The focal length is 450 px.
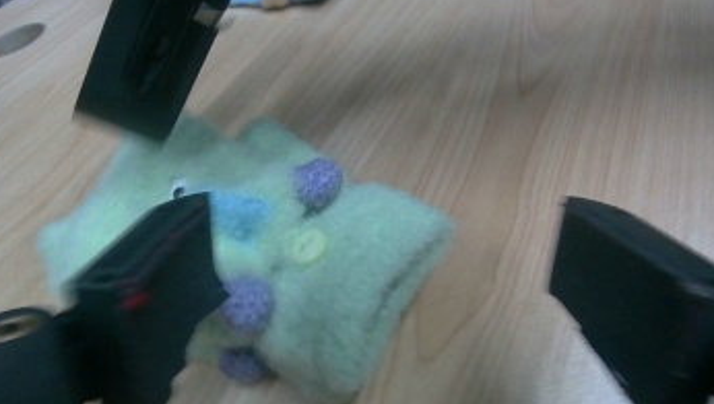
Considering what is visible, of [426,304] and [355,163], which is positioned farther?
[355,163]

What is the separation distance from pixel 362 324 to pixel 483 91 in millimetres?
129

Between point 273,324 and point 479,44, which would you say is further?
point 479,44

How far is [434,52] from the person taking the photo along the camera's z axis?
0.23 meters

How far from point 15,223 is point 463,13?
251mm

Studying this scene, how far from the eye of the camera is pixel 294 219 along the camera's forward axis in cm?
14.3

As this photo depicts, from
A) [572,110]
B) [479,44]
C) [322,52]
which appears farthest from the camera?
[322,52]

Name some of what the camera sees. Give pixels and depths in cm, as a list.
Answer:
- mitt (318, 268): 13.1 cm

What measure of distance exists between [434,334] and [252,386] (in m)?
0.06

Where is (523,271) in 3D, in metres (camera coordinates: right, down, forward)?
(0.053, 0.022, 0.145)

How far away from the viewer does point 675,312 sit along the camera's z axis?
0.06 m

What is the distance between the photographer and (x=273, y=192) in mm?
148

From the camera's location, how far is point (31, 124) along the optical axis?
25.7 cm

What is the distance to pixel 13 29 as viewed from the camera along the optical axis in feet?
1.18

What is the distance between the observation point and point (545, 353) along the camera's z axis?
0.418 ft

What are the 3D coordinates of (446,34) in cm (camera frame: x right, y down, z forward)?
(4.7, -8.9, 23.8)

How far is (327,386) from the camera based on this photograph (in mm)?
121

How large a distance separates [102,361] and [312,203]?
8.7 cm
